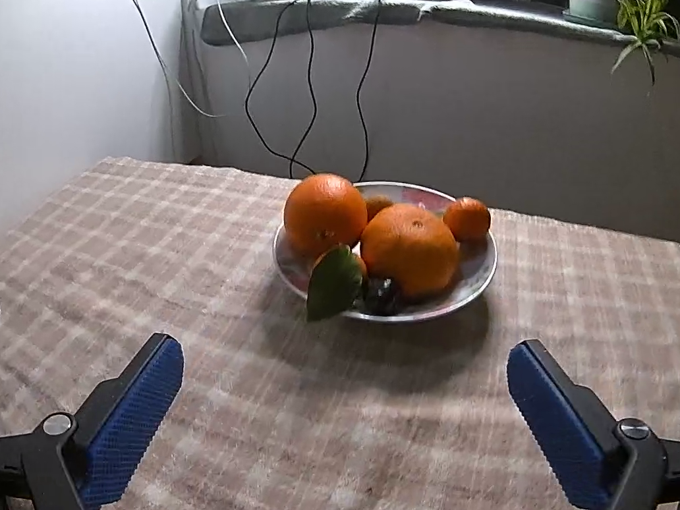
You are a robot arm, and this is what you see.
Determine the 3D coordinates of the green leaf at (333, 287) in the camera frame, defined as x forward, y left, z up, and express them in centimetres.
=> (25.5, 0.5, -3.9)
